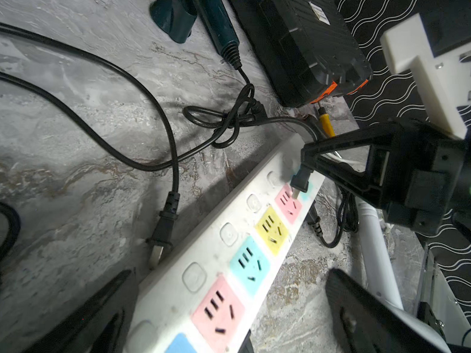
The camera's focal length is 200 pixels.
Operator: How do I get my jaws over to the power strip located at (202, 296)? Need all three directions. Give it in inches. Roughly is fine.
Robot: Left by 1 inch, then down by 2 inches, then forward by 1 inch.
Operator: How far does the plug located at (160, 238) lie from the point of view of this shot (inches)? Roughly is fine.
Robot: About 6 inches.
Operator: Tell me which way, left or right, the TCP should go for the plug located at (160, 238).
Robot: Left.
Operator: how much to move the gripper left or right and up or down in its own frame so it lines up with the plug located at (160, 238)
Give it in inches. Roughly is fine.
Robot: The sideways and vertical offset from the gripper's axis to the plug located at (160, 238) is 2 inches left and 1 inch down.
